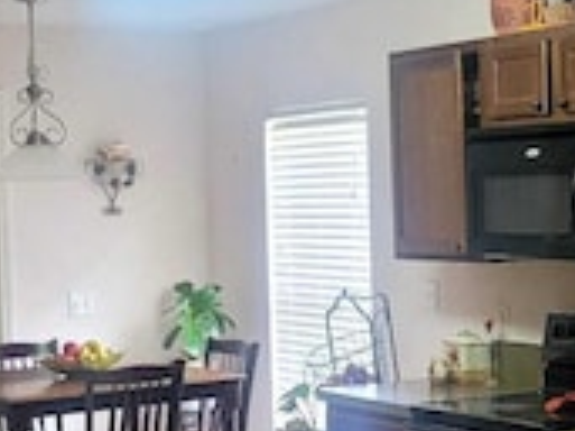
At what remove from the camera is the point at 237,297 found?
23.6ft

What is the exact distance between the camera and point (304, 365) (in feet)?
21.9

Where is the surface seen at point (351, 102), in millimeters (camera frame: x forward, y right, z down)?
(6235, 271, -469)

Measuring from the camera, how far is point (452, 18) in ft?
18.4

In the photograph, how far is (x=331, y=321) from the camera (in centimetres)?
648

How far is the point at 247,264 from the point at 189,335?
45 centimetres

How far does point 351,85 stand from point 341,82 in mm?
80

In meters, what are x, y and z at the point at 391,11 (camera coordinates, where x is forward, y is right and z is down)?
(5.94, 0.42, -0.81)

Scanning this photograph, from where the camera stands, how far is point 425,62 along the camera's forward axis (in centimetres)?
517

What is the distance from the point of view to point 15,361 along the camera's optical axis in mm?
6487

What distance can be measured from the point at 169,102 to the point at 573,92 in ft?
10.4

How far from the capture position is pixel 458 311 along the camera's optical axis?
221 inches

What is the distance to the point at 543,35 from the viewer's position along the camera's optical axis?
15.2 ft

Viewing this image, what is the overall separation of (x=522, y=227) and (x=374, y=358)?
1.59 m

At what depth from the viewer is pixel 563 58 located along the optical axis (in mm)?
4554

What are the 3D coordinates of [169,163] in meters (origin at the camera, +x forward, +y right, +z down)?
(7.35, -0.57, -0.25)
